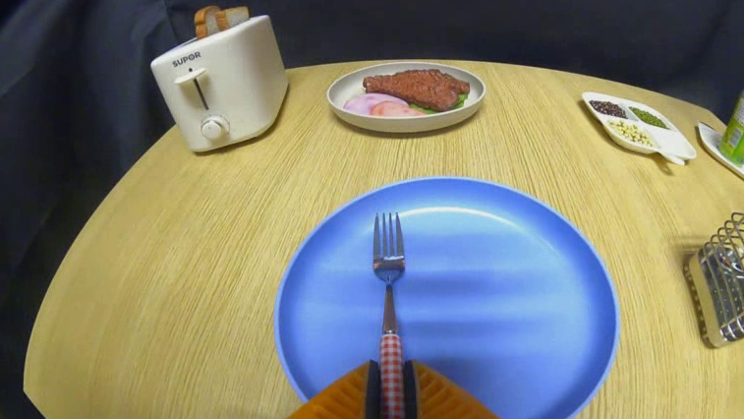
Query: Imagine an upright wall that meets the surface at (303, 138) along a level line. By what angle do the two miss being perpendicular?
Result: about 0°
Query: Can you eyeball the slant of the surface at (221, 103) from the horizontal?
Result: about 90°
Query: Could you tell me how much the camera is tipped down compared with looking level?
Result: about 46°
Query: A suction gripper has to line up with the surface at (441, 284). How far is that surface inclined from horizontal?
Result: about 2°
